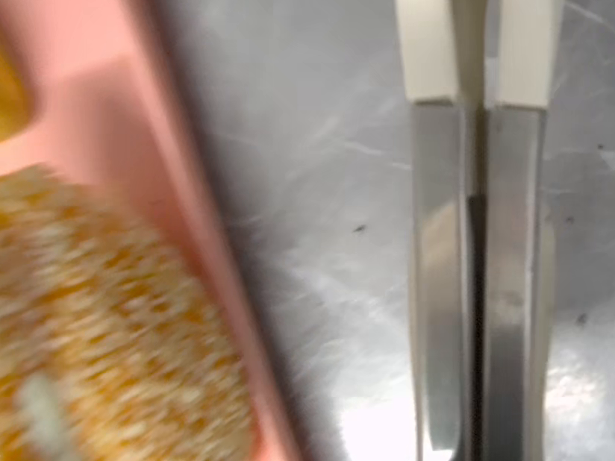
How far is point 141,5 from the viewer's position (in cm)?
15.4

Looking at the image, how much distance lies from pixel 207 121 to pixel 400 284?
2.66 inches

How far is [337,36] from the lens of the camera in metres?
0.13

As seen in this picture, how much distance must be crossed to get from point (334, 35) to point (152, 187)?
0.217ft

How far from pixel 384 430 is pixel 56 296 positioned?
88mm

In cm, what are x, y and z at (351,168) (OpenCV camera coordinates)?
(1.3, -1.6, 13.8)

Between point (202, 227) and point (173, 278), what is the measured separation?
1.5cm

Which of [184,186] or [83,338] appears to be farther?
[184,186]

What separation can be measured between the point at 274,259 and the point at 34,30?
0.09m

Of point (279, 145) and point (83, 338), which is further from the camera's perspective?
point (279, 145)

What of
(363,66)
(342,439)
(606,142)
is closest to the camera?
(606,142)

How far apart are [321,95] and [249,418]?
82mm

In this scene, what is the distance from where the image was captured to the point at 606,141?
0.11m

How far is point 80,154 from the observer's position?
0.17 meters

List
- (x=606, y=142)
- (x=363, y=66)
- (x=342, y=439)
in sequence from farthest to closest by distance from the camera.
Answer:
(x=342, y=439)
(x=363, y=66)
(x=606, y=142)

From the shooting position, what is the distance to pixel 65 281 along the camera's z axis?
127 millimetres

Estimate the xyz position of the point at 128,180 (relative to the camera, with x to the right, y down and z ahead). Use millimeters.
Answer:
(-46, -13, 165)

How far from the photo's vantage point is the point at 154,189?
0.532 ft

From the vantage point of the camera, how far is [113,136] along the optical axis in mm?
164

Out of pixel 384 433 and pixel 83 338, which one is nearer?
pixel 83 338

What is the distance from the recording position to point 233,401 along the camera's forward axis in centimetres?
13.8

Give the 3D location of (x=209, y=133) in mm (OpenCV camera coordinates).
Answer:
(-24, -25, 154)

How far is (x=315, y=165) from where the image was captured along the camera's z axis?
0.469 ft
